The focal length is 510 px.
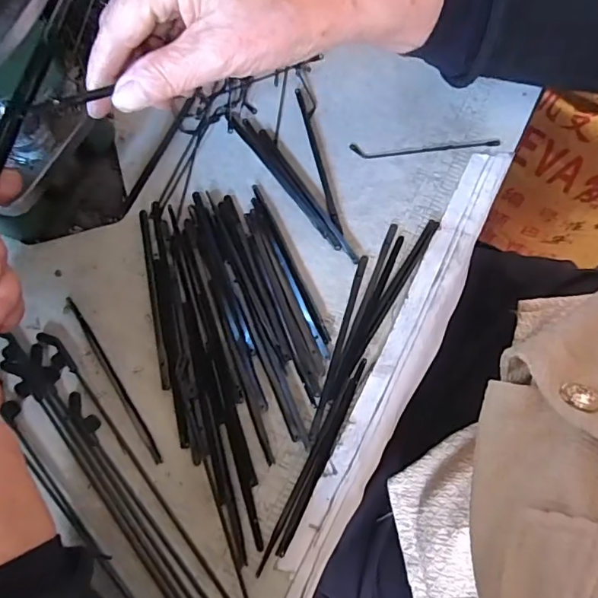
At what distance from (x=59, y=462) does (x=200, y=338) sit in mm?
89

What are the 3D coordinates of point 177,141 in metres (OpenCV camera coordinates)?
(-0.072, -0.093, 0.302)

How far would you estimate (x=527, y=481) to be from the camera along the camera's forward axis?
22.5cm

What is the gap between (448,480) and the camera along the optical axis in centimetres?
32.5

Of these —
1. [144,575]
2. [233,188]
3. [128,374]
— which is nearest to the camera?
[144,575]

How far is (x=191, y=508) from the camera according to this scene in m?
0.240

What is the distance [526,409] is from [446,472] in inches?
4.49

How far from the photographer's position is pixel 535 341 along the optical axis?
0.243 m

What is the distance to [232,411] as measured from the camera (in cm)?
25.0

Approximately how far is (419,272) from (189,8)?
16.7cm

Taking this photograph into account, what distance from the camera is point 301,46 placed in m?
0.229

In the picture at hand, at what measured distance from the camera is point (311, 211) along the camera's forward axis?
0.284m

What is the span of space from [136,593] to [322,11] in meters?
0.273

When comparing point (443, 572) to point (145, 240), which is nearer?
point (145, 240)

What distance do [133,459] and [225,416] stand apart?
4.9 centimetres

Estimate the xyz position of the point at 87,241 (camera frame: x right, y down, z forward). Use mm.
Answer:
(-118, -32, 284)

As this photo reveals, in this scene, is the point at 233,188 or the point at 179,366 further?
the point at 233,188

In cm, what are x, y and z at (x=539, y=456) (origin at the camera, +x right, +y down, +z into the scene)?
(10.8, 7.0, 22.7)

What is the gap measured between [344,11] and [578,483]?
0.741ft

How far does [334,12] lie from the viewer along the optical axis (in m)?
0.225

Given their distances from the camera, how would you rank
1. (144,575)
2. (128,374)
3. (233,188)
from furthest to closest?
(233,188) → (128,374) → (144,575)

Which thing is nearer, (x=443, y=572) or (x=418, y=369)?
(x=418, y=369)

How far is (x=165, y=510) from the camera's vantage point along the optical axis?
240 millimetres
